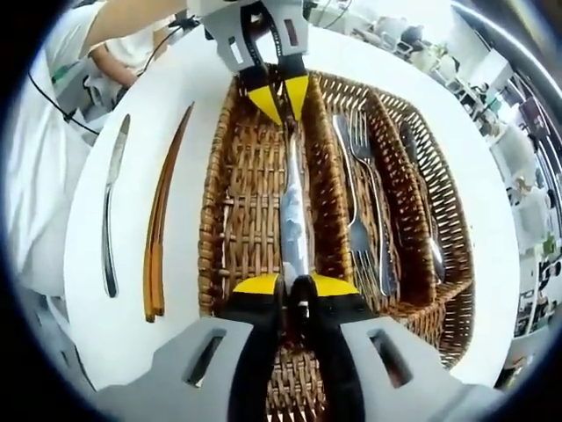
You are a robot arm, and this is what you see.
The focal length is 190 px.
What's the range from the camera to the spot at pixel column 258, row 207?
A: 12 inches
B: 3 inches
C: 6 inches

C

So how far away from us is the spot at pixel column 261, row 193 in this picture?
A: 3 inches
B: 6 inches
C: 13 inches

B

Depth-wise, which is further back, the spot at pixel column 285, row 54 or the spot at pixel column 378, row 206?
A: the spot at pixel column 378, row 206
B: the spot at pixel column 285, row 54

A

Between the spot at pixel column 378, row 206 and the spot at pixel column 404, row 131, how far is it?
A: 7 inches
B: 5 inches

B

Which is nearer to the camera, would you say: the spot at pixel column 404, row 131 or the spot at pixel column 335, row 245?
A: the spot at pixel column 404, row 131
B: the spot at pixel column 335, row 245

B

At what distance from the camera does the spot at pixel column 241, row 344 appear, in inches? A rough figure will do.

2 inches

Let me check the distance from the spot at pixel column 241, row 344 to the spot at pixel column 258, row 207.
A: 4 inches
B: 8 inches

A

